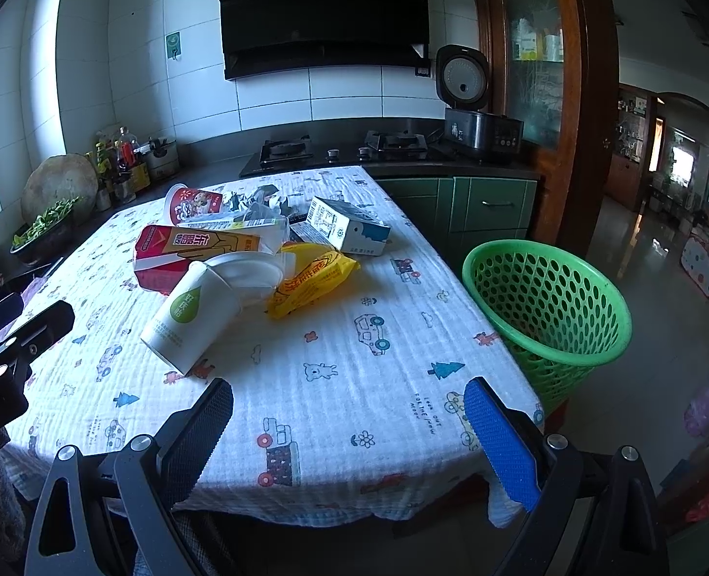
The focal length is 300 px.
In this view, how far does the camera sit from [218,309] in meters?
0.231

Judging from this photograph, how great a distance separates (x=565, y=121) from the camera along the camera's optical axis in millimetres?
761

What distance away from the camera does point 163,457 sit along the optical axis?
59 mm

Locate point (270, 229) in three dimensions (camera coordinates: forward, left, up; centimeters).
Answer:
(34.2, 9.9, 6.9)

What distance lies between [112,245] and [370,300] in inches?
23.02

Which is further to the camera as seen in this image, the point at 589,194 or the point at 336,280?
the point at 589,194

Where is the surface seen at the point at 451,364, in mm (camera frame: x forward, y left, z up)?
(233, -81, -62)

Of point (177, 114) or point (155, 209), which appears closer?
point (155, 209)

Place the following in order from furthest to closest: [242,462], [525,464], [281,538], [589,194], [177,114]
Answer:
[177,114], [589,194], [281,538], [242,462], [525,464]

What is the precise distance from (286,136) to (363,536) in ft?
5.078

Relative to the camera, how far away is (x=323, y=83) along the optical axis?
1100 millimetres

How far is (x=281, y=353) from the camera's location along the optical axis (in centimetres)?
25.1

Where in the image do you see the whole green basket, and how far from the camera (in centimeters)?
(549, 303), 45.9 centimeters

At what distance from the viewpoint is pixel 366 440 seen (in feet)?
0.602

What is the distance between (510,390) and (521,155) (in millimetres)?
1231

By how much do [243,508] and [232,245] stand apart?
0.244 metres

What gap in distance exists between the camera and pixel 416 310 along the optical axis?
0.954ft

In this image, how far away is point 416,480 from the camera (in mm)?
177
